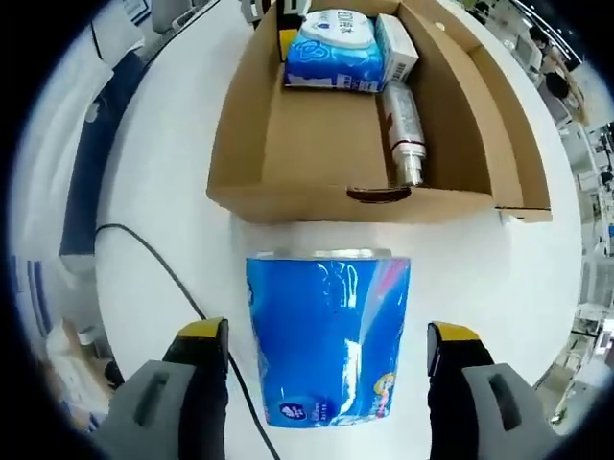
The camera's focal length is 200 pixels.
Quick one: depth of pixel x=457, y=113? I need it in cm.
10.2 cm
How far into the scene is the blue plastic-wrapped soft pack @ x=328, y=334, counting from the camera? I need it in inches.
3.7 in
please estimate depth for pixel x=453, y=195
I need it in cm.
8.0 cm
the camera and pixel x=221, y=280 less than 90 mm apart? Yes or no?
no
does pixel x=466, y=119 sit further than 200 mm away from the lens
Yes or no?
no
